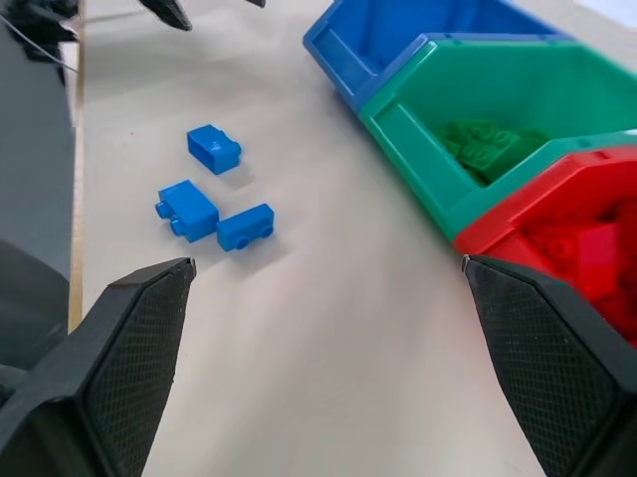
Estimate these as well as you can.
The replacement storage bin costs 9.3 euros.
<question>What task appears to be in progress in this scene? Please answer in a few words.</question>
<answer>Sorting blocks into bins by colour</answer>
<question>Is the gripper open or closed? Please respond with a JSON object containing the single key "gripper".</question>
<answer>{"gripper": "open"}</answer>
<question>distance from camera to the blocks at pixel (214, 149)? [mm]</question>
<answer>250 millimeters</answer>
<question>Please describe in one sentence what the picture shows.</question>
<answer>Between two dark gripper fingers, three blue toy blocks lie on a pale tabletop beside a row of blue, green and red bins, with blocks visible inside the green and red ones.</answer>
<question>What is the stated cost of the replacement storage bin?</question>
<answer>The replacement storage bin costs 9.3 euros.</answer>
